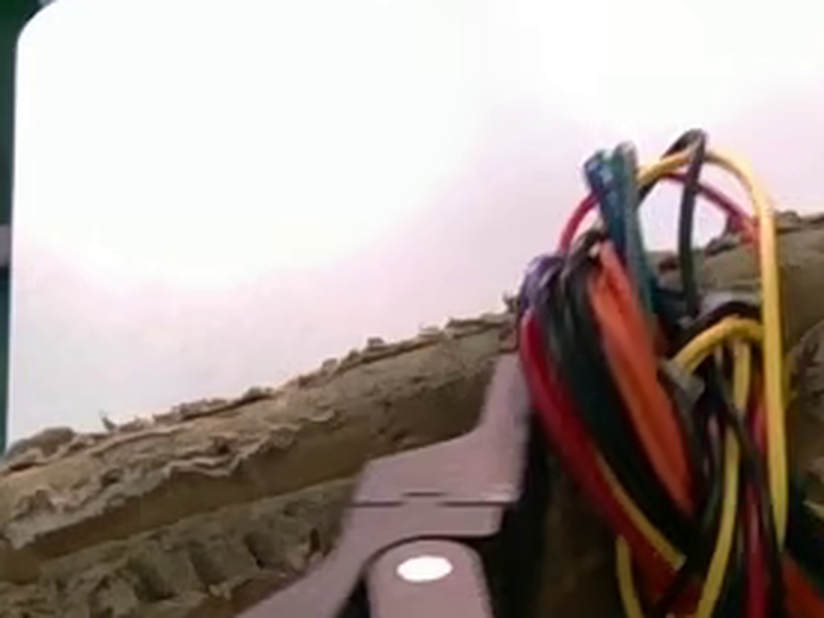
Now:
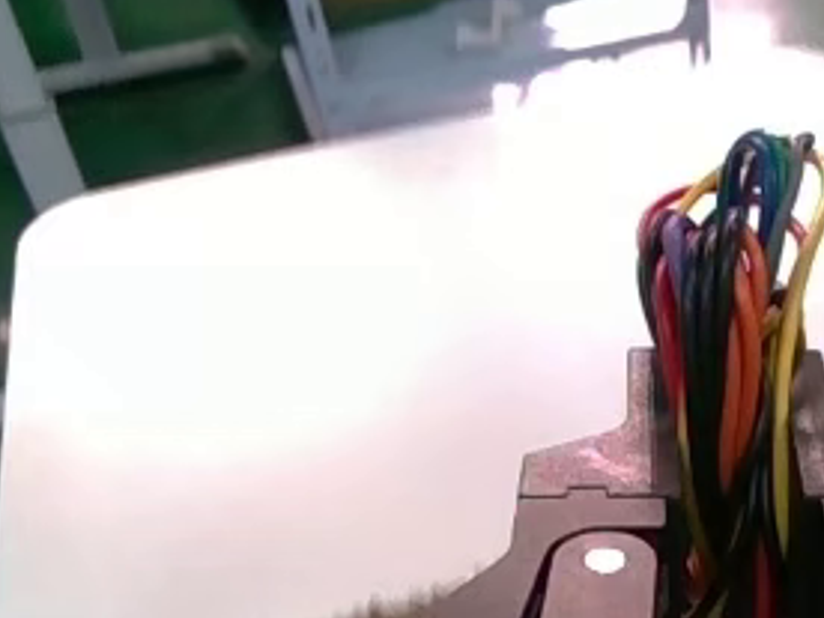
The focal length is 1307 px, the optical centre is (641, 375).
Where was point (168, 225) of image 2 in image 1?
[176, 12]
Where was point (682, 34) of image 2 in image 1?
out of view
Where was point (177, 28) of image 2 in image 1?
out of view
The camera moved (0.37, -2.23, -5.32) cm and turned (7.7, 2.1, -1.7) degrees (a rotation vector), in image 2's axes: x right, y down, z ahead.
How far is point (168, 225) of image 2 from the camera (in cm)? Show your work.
Match in image 1: (176, 12)
Lens distortion: small
Without the rotation = (176, 12) rotated by (-7.7, -2.1, 1.7) degrees = (144, 178)
Parallax in y = 178 − 225 = -47 px
Pixels from centre = 178 − 375 = -197 px
Depth = (focal length × move down − pixels from centre × move ahead) / parallax = (1307 × (-2.23) − (-197) × (-5.32)) / (-47) = (-2914.61 − 1048.04) / (-47) = -3962.65 / (-47) = 84.3 cm
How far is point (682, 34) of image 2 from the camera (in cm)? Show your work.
Match in image 1: out of view, so can't triangulate
Depth ≈ 159.8 cm
